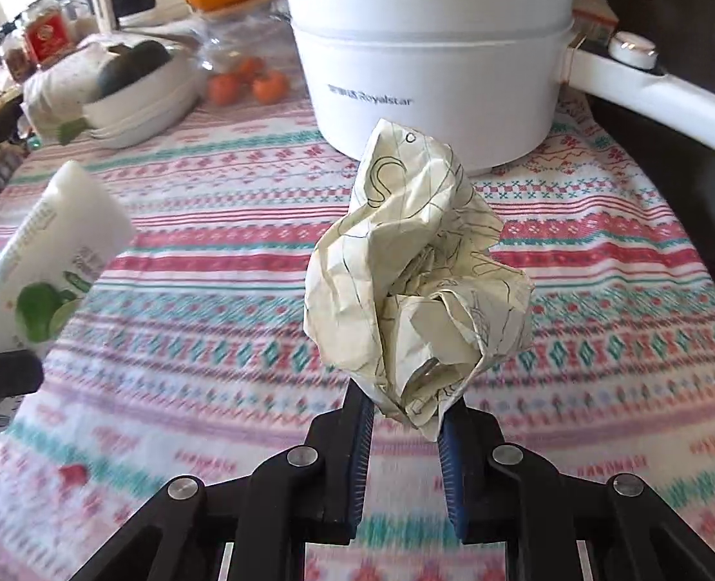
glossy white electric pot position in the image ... x=435, y=64
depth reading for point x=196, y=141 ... 38.0 cm.
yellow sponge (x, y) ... Not in frame.
